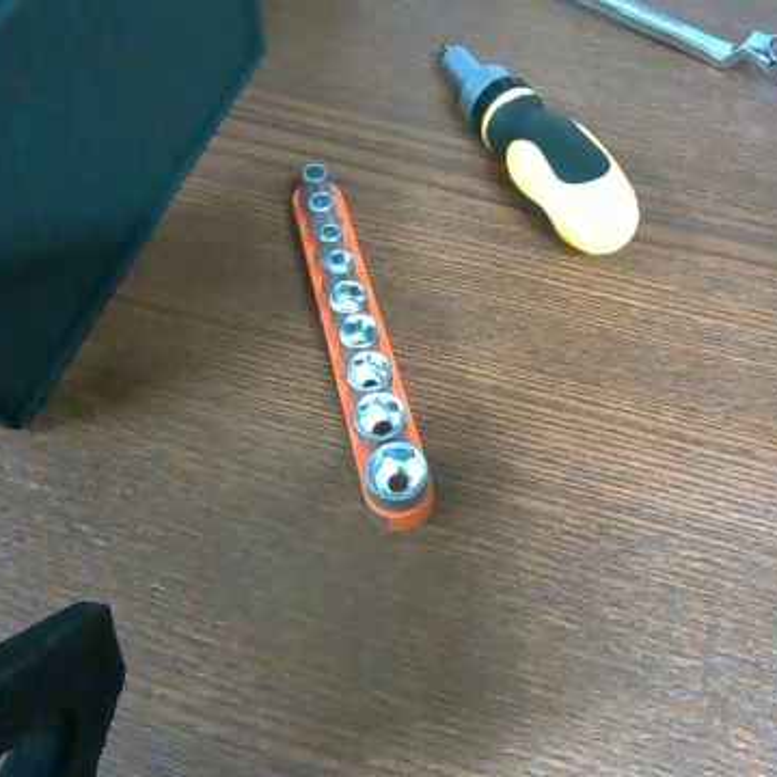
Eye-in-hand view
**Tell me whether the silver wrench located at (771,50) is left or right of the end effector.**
right

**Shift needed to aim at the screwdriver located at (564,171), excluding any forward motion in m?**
right: 0.033m / up: 0.041m

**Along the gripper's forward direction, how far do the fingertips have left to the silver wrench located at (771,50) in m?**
around 0.249m

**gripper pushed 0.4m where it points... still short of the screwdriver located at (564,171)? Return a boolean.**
false

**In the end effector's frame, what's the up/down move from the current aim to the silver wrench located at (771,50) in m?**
up: 0.078m

